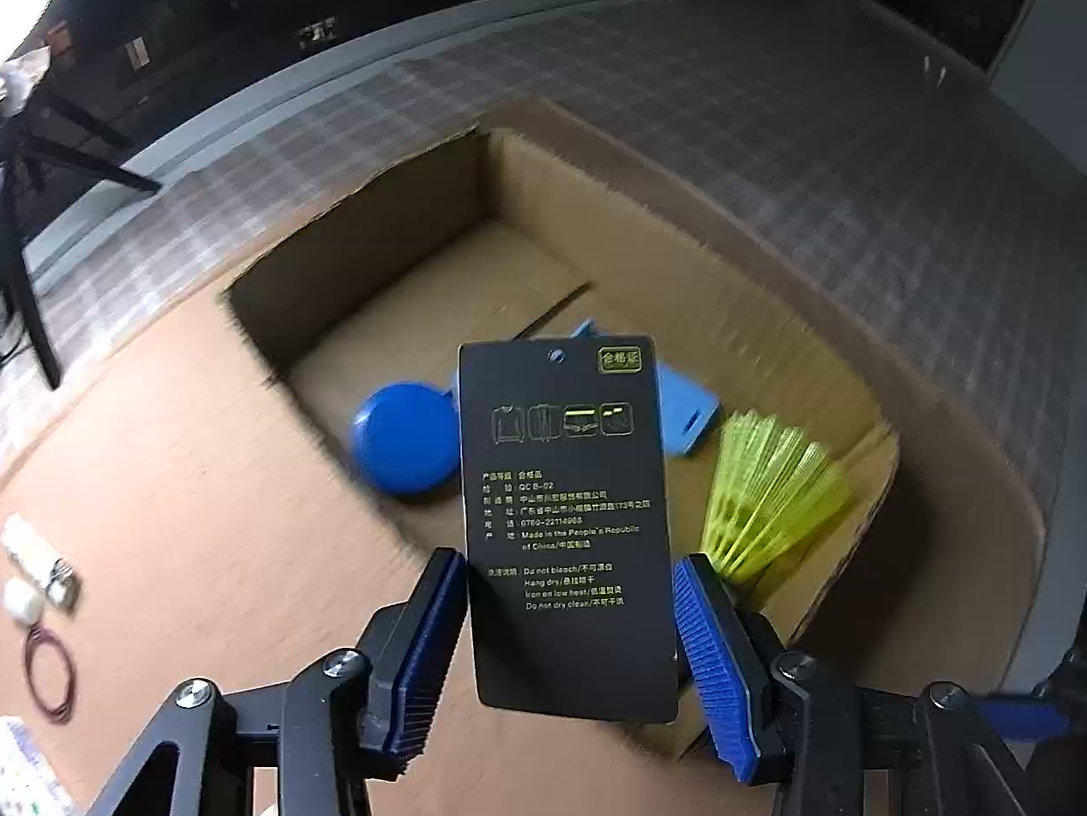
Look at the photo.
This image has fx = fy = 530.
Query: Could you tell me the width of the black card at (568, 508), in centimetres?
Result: 4.5 cm
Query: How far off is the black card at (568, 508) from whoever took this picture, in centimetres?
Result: 11.6 cm
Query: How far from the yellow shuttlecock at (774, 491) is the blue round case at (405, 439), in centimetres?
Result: 15.5 cm
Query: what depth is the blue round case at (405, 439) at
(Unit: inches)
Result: 8.6 in
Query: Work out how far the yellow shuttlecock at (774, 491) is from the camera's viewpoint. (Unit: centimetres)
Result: 20.1 cm
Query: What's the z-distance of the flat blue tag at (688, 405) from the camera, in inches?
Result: 9.5 in
